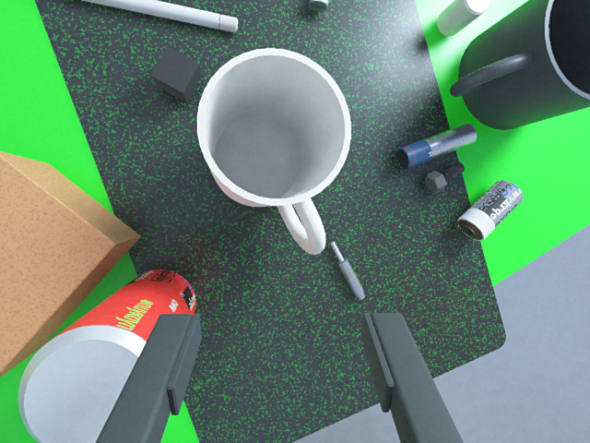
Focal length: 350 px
<question>For this image, determine the depth of the battery at (x=436, y=146). Answer in cm. Use a full sentence.</question>
<answer>By my estimate, the battery at (x=436, y=146) is 28.0cm from the camera.</answer>
<question>Check which of the bolt at (x=440, y=179) and the can at (x=96, y=359) is farther from the camera. Use a full sentence.</question>
<answer>In this photo, of the bolt at (x=440, y=179) and the can at (x=96, y=359), the more distant one is the bolt.</answer>
<question>For this image, determine the depth of the mug at (x=276, y=136). Answer in cm. Use a full sentence.</question>
<answer>The mug at (x=276, y=136) has a depth from the camera of 27.0cm.</answer>
<question>How far into the scene is the plug at (x=348, y=273), counting from the camera in cm? Use a full sentence.</question>
<answer>The distance between the camera and the plug at (x=348, y=273) comes out to 28.0cm.</answer>
<question>i need the depth for the pen at (x=174, y=13)
Answer in cm. Use a full sentence.</question>
<answer>From the lens, the pen at (x=174, y=13) is about 24.8cm away.</answer>
<question>Depth check: is the cube at (x=176, y=74) in front of the box at (x=48, y=253) from the camera's point of view? Return a boolean.</question>
<answer>false</answer>
<question>From the camera, how far is the point at (x=148, y=230) in cm? Use a full sentence.</question>
<answer>In camera coordinates, the point at (x=148, y=230) has a depth of 25.9cm.</answer>
<question>Report the depth value at the point at (x=132, y=137). Answer in cm. Use a full sentence.</question>
<answer>The scene depth at the point at (x=132, y=137) is 25.4cm.</answer>
